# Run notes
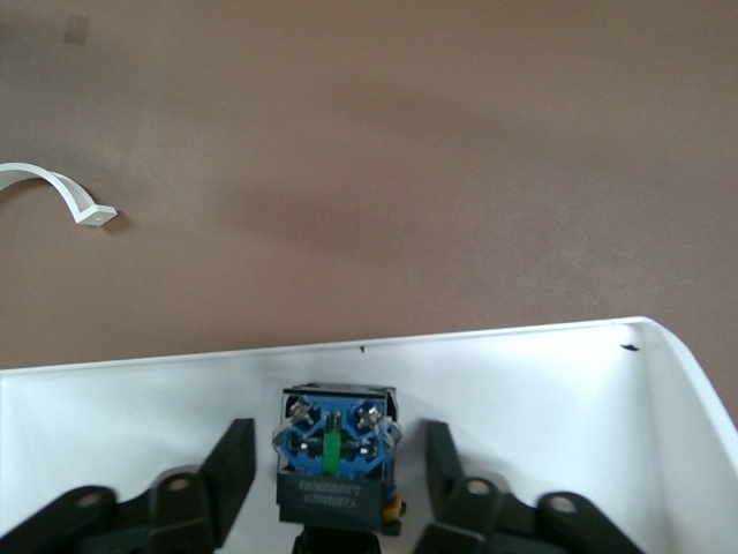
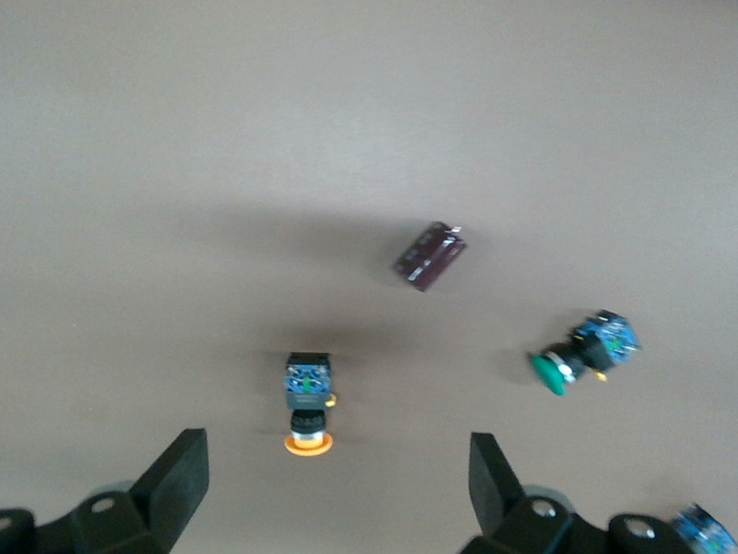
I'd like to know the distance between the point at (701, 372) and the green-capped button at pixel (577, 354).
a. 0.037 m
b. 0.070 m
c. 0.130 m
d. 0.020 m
c
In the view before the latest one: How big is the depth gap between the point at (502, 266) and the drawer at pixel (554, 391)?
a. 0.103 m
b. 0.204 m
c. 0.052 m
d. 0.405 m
b
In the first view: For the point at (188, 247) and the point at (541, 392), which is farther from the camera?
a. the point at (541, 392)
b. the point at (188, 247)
b
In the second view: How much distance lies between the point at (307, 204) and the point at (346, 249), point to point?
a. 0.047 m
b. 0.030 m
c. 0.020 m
a
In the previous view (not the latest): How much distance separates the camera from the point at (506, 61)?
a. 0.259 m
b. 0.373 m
b
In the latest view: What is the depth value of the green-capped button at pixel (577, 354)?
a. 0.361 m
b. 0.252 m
a
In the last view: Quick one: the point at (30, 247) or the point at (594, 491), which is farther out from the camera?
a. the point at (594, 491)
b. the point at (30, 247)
a
